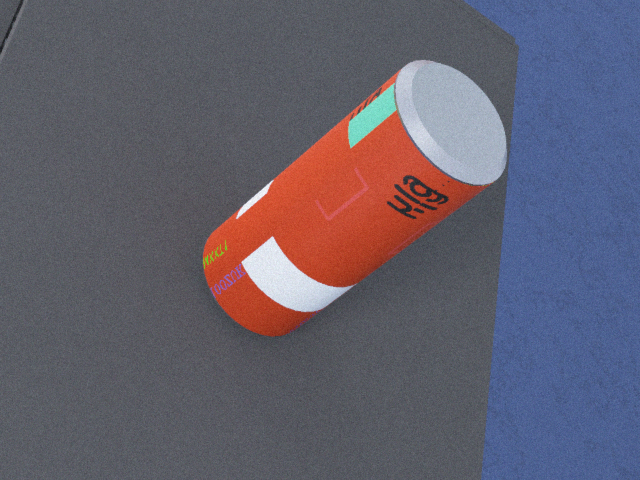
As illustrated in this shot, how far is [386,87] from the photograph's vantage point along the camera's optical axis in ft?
1.790

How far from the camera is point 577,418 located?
3160 mm

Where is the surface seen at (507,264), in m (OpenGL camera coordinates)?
(0.405, -0.053, -3.271)

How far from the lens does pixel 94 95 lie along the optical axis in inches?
24.88

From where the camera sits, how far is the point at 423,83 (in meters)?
0.543

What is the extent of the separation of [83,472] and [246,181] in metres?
0.174

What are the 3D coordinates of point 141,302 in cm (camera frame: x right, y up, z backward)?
(-7.0, -2.4, -59.2)

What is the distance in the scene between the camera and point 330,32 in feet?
2.476

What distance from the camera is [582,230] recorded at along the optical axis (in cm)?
351.3

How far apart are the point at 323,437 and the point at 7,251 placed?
150 mm

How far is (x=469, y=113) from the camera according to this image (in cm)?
55.2

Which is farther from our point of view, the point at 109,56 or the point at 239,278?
the point at 109,56

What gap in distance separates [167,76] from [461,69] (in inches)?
8.06

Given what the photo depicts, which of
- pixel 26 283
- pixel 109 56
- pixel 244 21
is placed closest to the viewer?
pixel 26 283

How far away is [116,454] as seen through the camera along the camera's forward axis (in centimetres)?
55.0

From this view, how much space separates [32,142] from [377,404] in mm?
182

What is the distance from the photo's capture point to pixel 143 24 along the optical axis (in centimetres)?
67.2

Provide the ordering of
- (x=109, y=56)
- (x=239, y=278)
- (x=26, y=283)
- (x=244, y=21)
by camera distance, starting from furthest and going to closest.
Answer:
(x=244, y=21)
(x=109, y=56)
(x=239, y=278)
(x=26, y=283)

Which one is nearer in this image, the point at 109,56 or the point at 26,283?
the point at 26,283

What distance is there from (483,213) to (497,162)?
8.41 inches

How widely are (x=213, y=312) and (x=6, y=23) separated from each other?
15.0 centimetres

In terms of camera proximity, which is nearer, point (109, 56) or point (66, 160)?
point (66, 160)

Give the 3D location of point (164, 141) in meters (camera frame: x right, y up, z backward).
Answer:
(-0.066, 0.042, -0.644)
